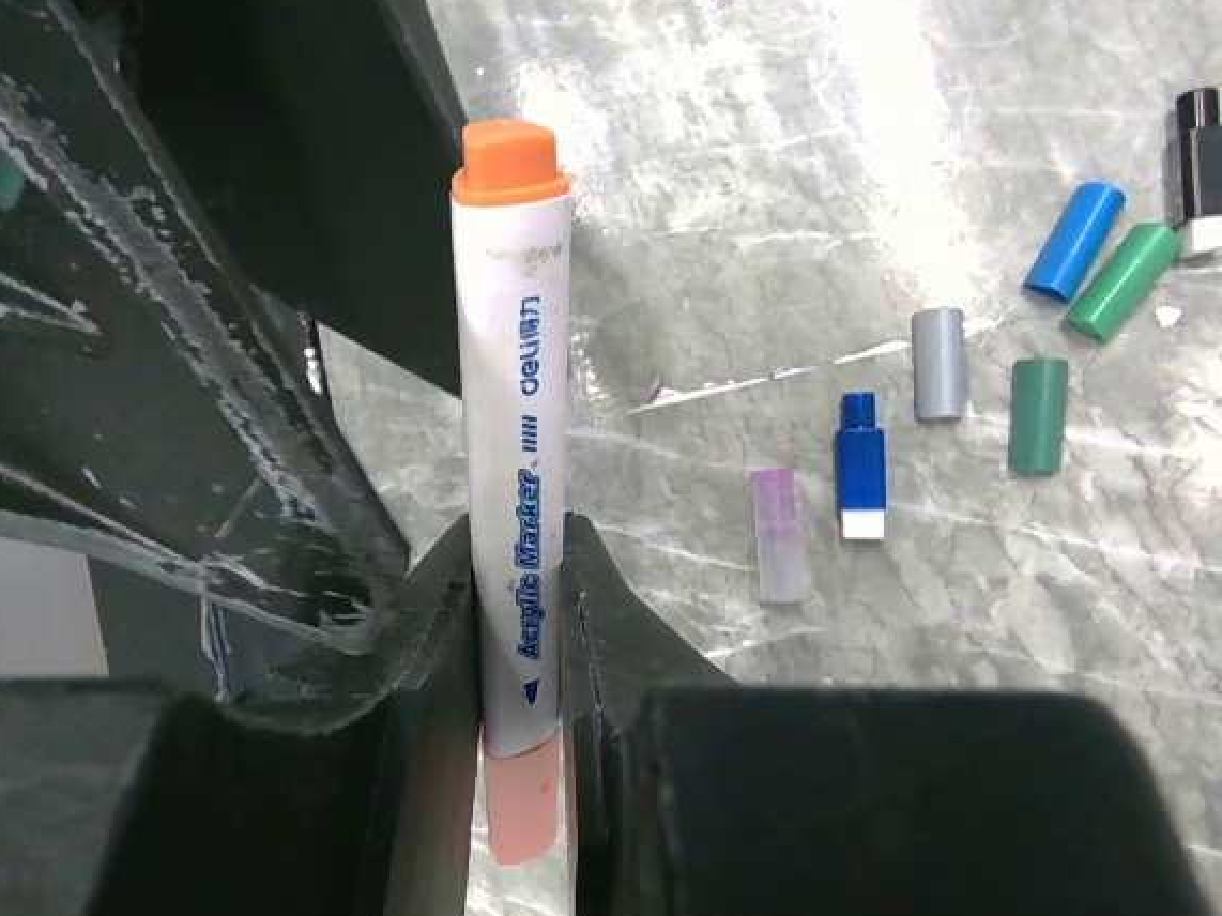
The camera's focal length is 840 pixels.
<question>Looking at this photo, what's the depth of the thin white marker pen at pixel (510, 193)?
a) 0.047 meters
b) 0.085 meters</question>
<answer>b) 0.085 meters</answer>
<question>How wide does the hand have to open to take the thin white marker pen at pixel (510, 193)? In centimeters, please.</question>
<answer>1.2 centimeters</answer>
